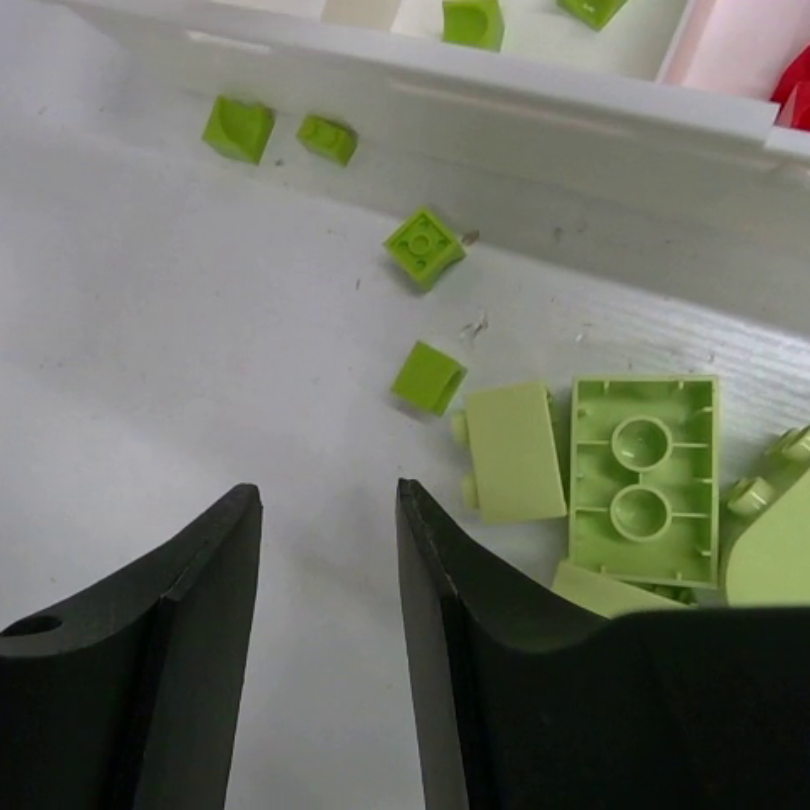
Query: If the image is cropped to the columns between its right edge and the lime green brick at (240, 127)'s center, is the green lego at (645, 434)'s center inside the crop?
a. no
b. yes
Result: b
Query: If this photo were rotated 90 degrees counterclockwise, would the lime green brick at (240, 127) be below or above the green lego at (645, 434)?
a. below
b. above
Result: a
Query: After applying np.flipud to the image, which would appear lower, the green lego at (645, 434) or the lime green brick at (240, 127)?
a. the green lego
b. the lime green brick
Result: b
